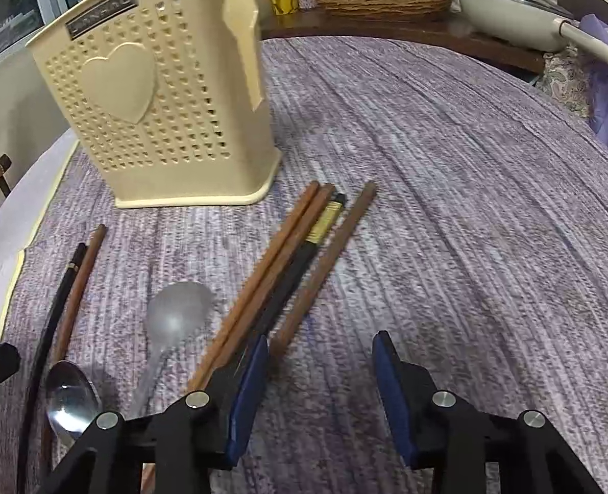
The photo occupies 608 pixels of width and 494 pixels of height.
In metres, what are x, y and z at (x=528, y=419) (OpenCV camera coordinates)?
(0.059, 0.045, 0.058)

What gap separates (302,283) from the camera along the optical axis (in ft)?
0.502

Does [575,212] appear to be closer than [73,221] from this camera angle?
Yes

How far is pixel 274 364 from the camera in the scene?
12.8 cm

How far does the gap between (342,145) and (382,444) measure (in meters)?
0.197

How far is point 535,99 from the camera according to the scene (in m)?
0.275

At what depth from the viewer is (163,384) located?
126 millimetres

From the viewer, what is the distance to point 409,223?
168 millimetres

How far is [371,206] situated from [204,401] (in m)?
0.143

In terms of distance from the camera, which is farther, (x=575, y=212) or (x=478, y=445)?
(x=575, y=212)

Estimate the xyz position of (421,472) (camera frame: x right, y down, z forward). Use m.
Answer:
(0.043, 0.085, 0.090)

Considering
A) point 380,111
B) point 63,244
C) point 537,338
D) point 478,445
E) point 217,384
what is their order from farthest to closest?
point 380,111 → point 63,244 → point 537,338 → point 217,384 → point 478,445

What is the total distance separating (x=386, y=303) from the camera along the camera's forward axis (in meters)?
0.140

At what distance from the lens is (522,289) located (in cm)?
13.2

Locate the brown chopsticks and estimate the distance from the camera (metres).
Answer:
(283,262), 0.158 metres

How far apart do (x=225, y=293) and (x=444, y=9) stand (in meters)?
0.822

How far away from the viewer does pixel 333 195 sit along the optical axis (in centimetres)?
19.0

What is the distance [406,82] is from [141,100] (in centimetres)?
27.7
